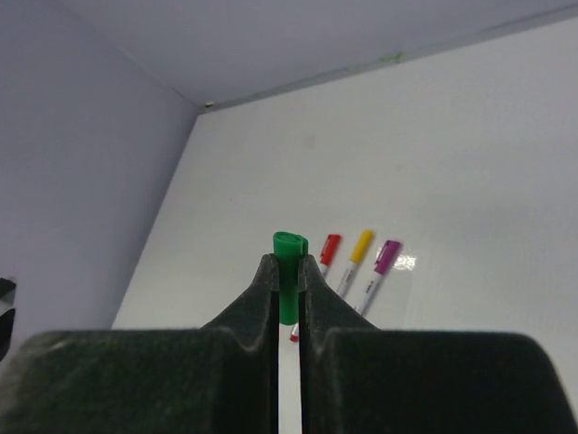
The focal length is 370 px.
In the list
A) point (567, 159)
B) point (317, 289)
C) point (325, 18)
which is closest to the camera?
point (317, 289)

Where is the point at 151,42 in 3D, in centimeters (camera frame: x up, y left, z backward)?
(33.6, 26.5, -70.6)

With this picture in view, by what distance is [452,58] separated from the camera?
469mm

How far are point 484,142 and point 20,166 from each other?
719 mm

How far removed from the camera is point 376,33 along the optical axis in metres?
0.531

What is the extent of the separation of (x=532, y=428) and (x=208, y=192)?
0.691 m

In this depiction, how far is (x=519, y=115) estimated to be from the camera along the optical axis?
1.257 feet

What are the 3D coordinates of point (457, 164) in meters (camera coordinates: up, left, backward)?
(0.059, -0.188, -0.405)

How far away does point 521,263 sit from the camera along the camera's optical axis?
326mm

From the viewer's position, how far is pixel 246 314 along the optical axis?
0.086 meters

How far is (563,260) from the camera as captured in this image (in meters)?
0.308

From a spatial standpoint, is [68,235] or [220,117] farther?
[220,117]

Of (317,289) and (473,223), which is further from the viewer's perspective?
(473,223)

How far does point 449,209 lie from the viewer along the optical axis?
0.390 metres

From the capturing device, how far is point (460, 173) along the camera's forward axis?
15.68 inches

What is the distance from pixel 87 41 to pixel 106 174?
255 millimetres

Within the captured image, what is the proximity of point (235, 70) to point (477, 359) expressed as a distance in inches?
29.38

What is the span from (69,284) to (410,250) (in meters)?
0.636

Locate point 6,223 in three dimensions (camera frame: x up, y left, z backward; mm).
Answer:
(-12, 482, -620)

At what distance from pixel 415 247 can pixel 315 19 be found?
0.370 meters

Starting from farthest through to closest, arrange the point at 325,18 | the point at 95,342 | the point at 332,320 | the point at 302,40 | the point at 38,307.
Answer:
the point at 38,307, the point at 302,40, the point at 325,18, the point at 332,320, the point at 95,342

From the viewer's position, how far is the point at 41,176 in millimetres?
656

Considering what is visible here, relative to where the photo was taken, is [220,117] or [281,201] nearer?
[281,201]
